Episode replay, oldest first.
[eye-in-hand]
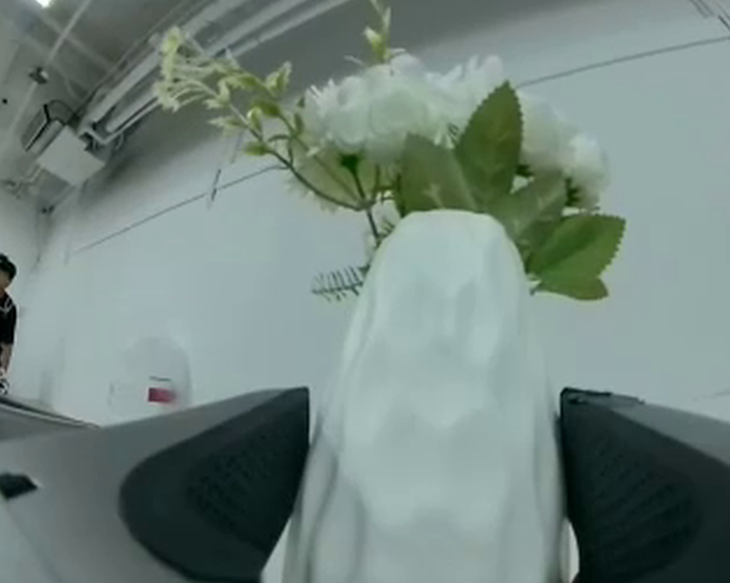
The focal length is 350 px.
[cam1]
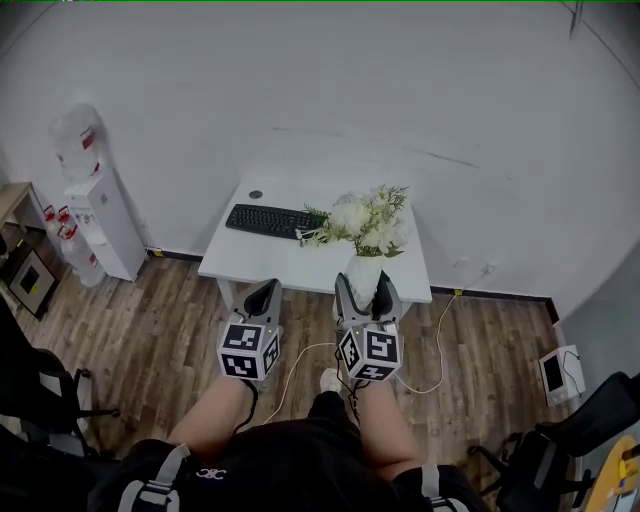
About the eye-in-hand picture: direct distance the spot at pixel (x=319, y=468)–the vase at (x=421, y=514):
1.0 inches
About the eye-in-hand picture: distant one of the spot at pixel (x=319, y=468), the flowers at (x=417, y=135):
The flowers at (x=417, y=135)
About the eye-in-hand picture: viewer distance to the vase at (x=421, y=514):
2.6 inches
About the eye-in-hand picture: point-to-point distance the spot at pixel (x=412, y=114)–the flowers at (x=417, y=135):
0.3 inches
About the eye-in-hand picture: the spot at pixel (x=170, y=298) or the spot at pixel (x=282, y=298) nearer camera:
The spot at pixel (x=282, y=298)
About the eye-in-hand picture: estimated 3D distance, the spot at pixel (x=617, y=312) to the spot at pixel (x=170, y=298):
84.9 inches
